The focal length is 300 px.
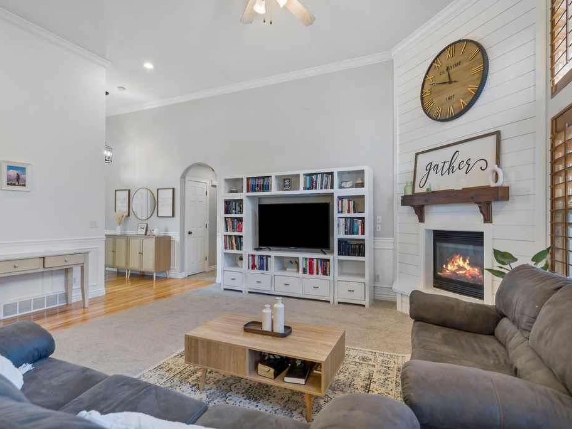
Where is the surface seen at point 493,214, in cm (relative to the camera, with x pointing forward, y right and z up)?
(270, 190, 0)

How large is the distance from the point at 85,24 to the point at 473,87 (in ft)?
14.3

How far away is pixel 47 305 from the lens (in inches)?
150

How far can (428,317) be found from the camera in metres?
2.03

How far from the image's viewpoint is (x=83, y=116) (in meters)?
4.19

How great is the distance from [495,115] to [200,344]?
10.3 ft

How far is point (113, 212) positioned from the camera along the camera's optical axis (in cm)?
636

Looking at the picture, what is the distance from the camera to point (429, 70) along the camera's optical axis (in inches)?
135

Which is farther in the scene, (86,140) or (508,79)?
(86,140)

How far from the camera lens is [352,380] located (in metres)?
2.06

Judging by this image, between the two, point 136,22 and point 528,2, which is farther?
point 136,22

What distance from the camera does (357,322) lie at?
3.29 meters

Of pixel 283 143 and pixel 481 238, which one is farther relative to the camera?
pixel 283 143

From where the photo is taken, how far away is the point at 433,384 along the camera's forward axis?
98 centimetres

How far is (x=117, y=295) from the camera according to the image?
442 cm

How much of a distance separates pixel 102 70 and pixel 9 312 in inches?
132

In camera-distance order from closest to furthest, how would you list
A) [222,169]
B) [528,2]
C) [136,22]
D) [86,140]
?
[528,2], [136,22], [86,140], [222,169]

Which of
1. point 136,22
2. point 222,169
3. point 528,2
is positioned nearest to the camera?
point 528,2

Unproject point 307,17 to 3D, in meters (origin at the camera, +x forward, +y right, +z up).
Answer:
(2.83, 0.20, 1.85)

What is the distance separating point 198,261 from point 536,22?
593cm

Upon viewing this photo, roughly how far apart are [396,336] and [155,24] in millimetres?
4302

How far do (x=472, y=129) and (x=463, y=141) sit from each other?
0.13 meters

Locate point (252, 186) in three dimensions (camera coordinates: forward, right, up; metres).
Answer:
(4.69, -0.51, 0.43)
